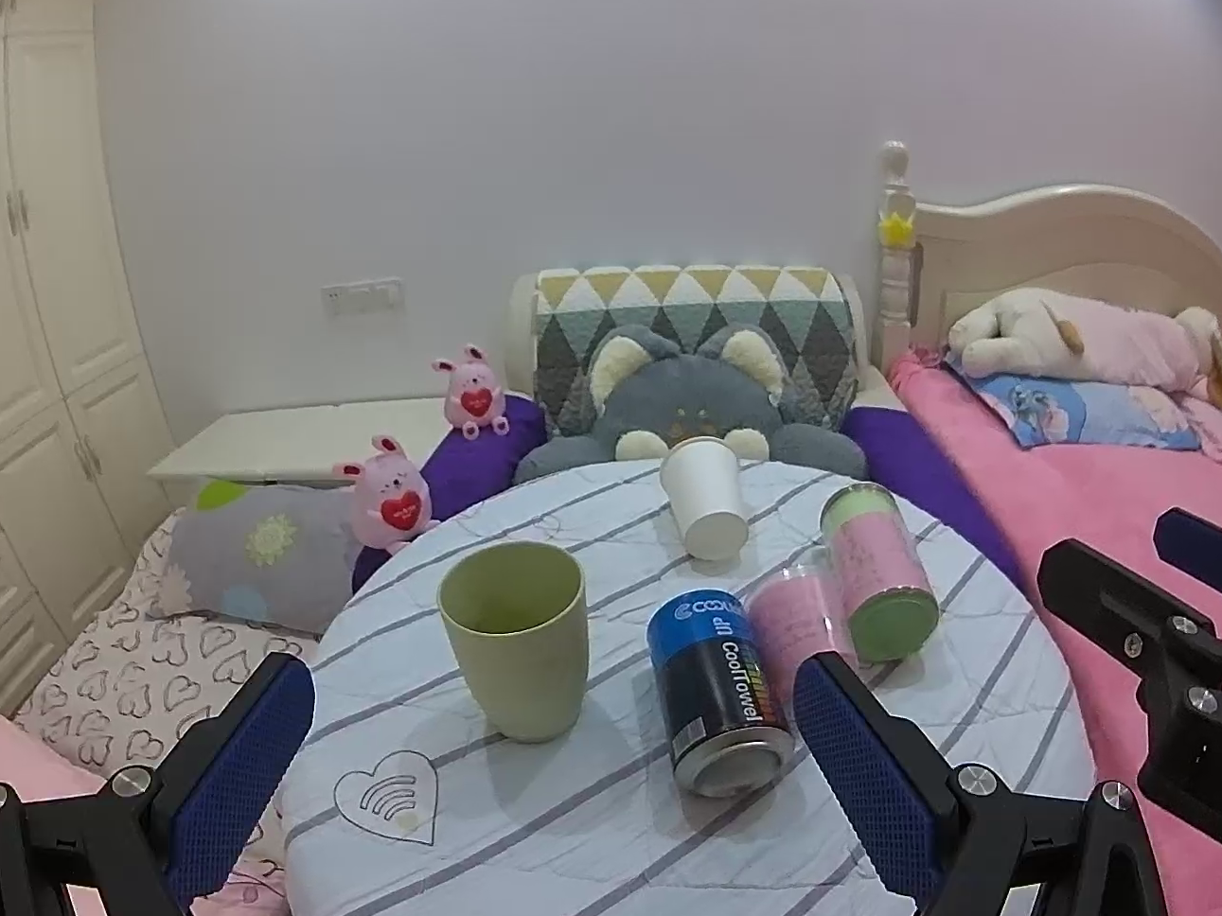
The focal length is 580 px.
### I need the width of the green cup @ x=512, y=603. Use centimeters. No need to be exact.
Roughly 7 centimeters

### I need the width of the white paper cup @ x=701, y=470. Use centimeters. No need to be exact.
Roughly 6 centimeters

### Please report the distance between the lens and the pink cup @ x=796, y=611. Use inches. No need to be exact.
Roughly 13 inches

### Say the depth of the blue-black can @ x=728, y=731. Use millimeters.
Roughly 253 millimeters

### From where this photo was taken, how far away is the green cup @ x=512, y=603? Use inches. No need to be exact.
Roughly 13 inches

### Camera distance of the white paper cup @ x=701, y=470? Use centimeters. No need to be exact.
Roughly 47 centimeters

